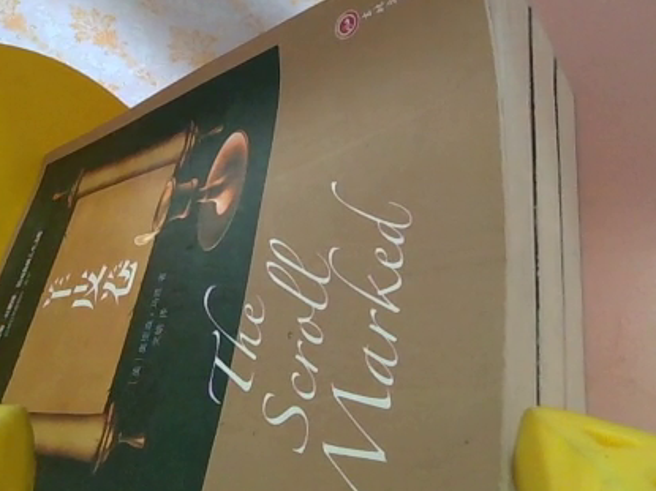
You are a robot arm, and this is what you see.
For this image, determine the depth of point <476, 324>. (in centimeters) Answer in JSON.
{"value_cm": 10.6}
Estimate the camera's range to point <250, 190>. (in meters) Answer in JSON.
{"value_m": 0.160}
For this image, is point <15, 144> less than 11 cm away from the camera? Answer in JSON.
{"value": false}
